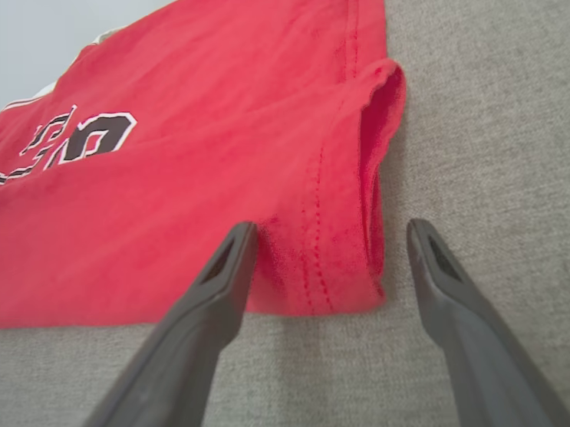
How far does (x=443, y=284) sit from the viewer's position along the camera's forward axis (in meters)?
0.078

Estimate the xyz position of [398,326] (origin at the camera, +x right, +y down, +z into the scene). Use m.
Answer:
(0.029, 0.029, 0.094)

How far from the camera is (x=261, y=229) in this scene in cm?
12.5

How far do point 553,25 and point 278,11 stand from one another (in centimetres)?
14.3

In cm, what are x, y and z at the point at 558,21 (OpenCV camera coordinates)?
(9.1, -6.5, 11.4)

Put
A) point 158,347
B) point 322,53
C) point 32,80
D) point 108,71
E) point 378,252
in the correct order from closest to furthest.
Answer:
point 158,347 → point 378,252 → point 322,53 → point 108,71 → point 32,80

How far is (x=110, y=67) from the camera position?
0.963 feet

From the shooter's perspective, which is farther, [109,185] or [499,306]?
[109,185]

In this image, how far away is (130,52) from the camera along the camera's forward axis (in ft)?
0.954

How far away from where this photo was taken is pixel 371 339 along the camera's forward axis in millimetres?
96

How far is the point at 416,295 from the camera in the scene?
8.9 cm

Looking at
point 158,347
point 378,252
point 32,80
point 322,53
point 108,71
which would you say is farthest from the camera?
point 32,80

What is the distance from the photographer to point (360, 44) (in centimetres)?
16.5

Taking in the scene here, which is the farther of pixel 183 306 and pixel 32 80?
pixel 32 80

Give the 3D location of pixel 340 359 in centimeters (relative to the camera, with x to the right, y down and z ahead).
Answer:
(1.5, 3.9, 9.8)

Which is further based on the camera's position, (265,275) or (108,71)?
(108,71)

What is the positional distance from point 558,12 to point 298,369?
144 millimetres

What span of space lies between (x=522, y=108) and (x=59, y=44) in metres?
0.700

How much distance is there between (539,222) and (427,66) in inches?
2.94

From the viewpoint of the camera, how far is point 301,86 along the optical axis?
17.1 cm

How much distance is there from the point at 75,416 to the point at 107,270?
0.057 m

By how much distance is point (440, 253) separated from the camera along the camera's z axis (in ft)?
0.289

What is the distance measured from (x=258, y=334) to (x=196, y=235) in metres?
0.055
